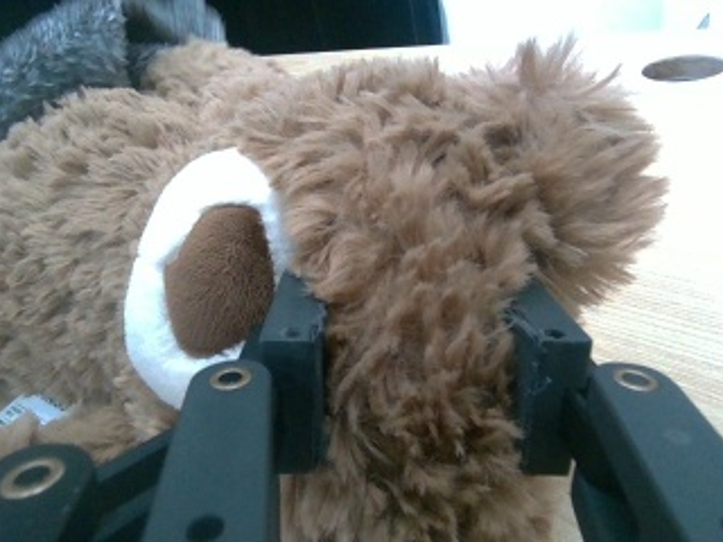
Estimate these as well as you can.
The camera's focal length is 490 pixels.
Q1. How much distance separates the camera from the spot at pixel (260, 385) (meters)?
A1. Its depth is about 0.065m.

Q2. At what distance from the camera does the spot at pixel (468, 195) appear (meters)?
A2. 0.084m, roughly.

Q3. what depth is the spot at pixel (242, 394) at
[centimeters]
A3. Its depth is about 6.3cm.

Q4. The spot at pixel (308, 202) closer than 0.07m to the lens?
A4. No.

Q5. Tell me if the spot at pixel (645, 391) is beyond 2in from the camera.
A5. Yes.

